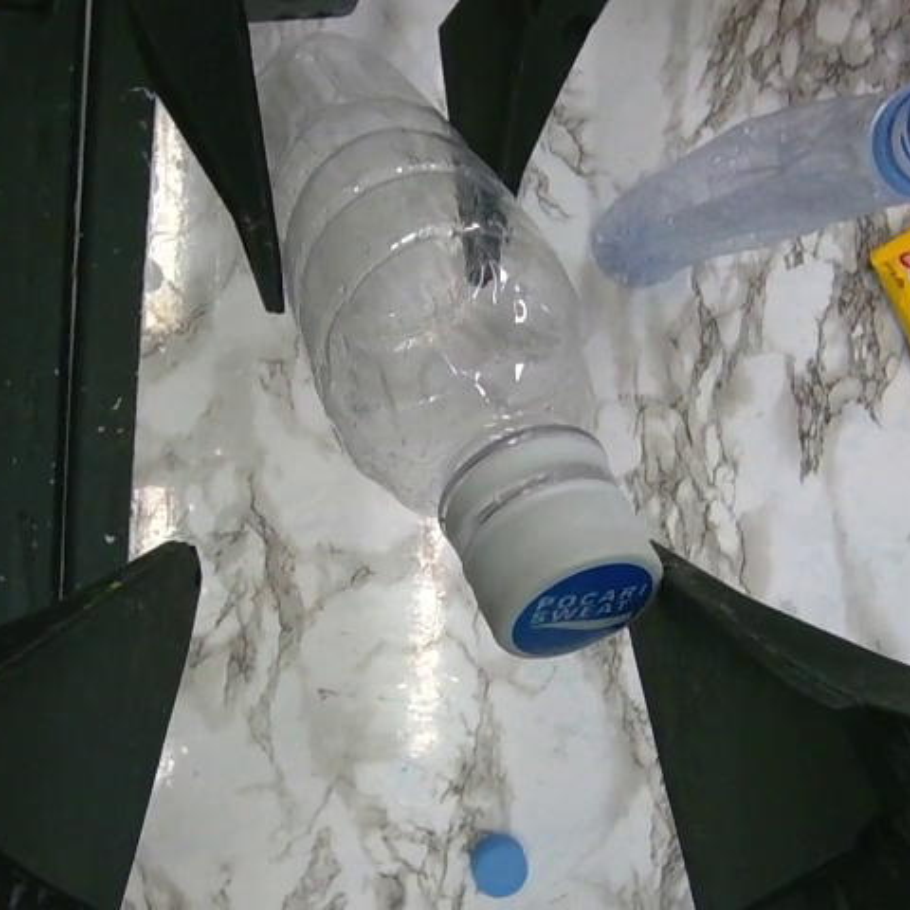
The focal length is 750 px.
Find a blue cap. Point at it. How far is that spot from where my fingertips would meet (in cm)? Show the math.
Where the fingertips would meet: pixel (406, 557), depth ≈ 14.9 cm
Blue cap: pixel (497, 857), depth ≈ 42.3 cm
Ahead = object depth - fingertip depth = 42.3 - 14.9 = 27.4 cm
Right of the fingertips ≈ 4.1 cm
Down from the fingertips ≈ 20.9 cm
Distance = √(ahead² + right² + down²) = √(27.4² + 4.1² + 20.9²) = 34.7 cm
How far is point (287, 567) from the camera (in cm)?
40.2
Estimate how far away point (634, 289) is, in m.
0.412
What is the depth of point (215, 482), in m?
0.393
